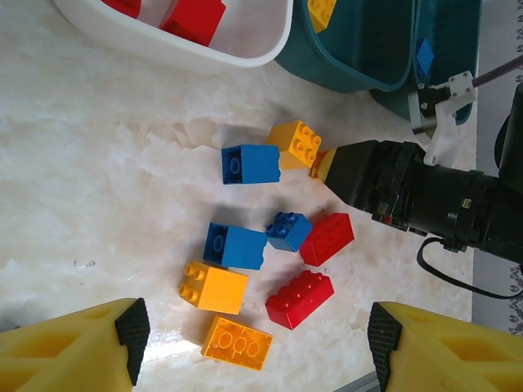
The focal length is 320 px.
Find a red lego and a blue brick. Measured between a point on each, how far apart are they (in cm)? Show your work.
Red lego: at (309, 289), depth ≈ 31.0 cm
Blue brick: at (248, 163), depth ≈ 26.0 cm
Offset in the image plane ≈ 12.9 cm
Depth offset = 31.0 − 26.0 = 5.0 cm
Distance = √(offset in the image plane² + depth offset²) = √(12.9² + 5.0²) = 13.8 cm
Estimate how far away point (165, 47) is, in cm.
19.7
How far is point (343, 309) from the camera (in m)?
0.38
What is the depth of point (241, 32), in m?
0.27
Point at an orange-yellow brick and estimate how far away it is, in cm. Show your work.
Pixel: (234, 343)
Edges: (230, 362), (244, 326)
Span in pixels = √((244 − 230)² + (362 − 326)²) = 39 px
Physical span ≈ 3.2 cm
Depth = focal length × physical span / span in pixels = 320 × 3.2 / 39 = 26.3 cm
